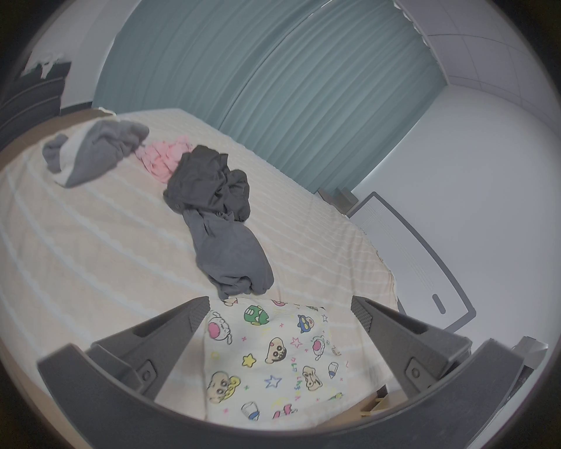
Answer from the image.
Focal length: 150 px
Estimate the distance that separates the spot at column 226, row 108 and the spot at column 191, row 296.
a. 314.4cm
b. 148.7cm
c. 664.6cm
Answer:
b.
I need to know if the spot at column 191, row 296 is closer than 11cm to the camera.
a. Yes
b. No
Answer:
b.
What is the depth value of the spot at column 349, row 170?
a. 168.4cm
b. 83.8cm
Answer:
a.
Between the spot at column 374, row 117 and the spot at column 313, row 213, which is nearer the lens?
a. the spot at column 374, row 117
b. the spot at column 313, row 213
Answer:
b.
Estimate how far from the lens the spot at column 266, row 186 is.
a. 81.3cm
b. 121.0cm
c. 180.1cm
d. 54.6cm
Answer:
a.
